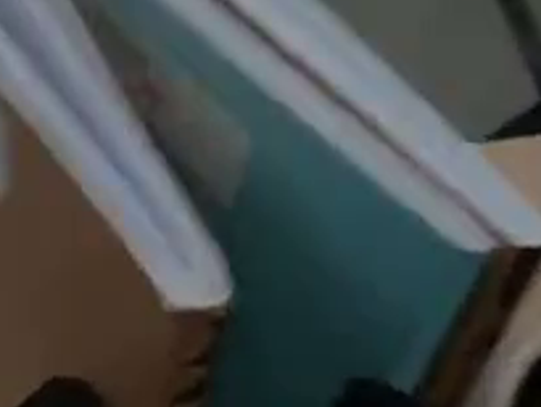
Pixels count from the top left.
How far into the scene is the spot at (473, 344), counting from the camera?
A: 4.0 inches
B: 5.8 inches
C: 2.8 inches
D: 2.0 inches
A
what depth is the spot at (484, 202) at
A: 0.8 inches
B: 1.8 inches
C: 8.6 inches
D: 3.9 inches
D
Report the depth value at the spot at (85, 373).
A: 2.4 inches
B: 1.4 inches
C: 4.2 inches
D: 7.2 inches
C
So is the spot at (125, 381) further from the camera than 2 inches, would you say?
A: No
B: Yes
B
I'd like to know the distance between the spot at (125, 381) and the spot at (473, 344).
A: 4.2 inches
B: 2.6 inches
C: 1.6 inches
C
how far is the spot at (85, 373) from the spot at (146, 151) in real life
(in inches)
1.1 inches.
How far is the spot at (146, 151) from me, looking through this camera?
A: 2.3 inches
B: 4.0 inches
B
